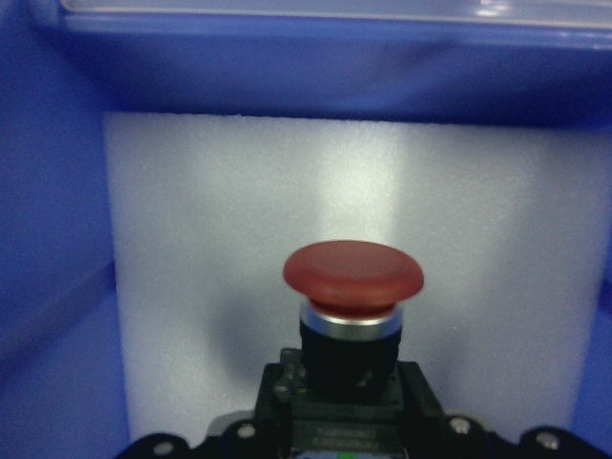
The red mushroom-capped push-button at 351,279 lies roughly 2.3 in from the fingertips.
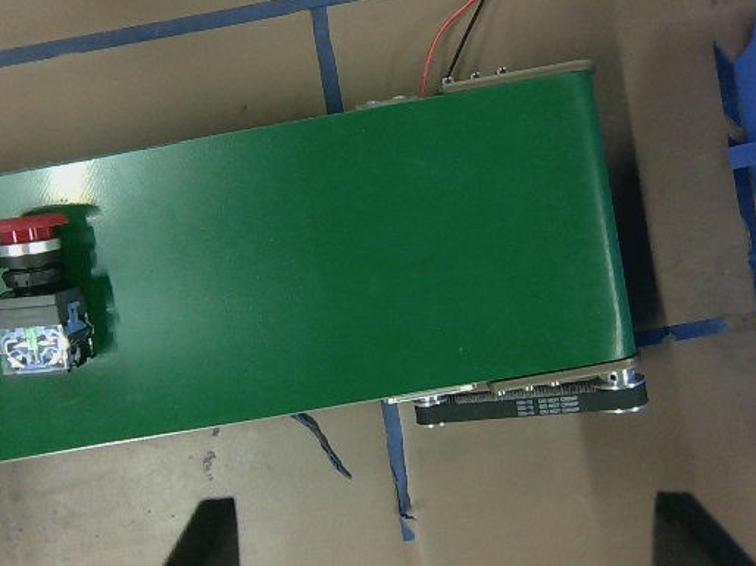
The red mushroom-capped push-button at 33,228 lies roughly 10.8 in from the fingertips.
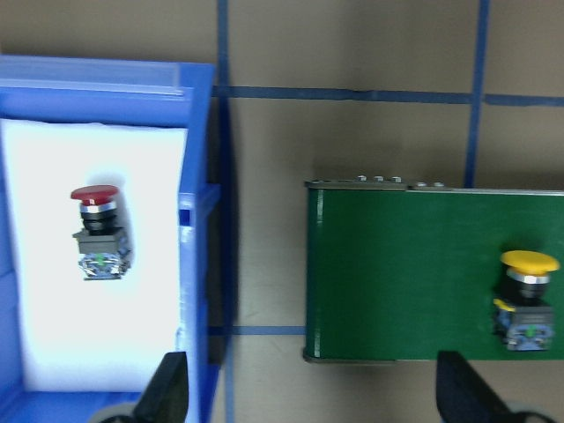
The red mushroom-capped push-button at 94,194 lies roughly 10.4 in from the fingertips.
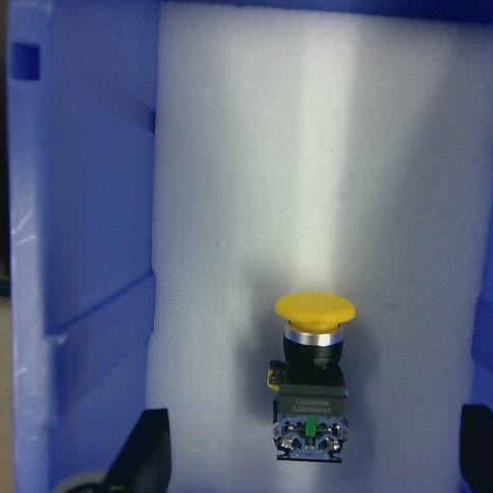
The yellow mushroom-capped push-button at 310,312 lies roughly 2.8 in from the fingertips.
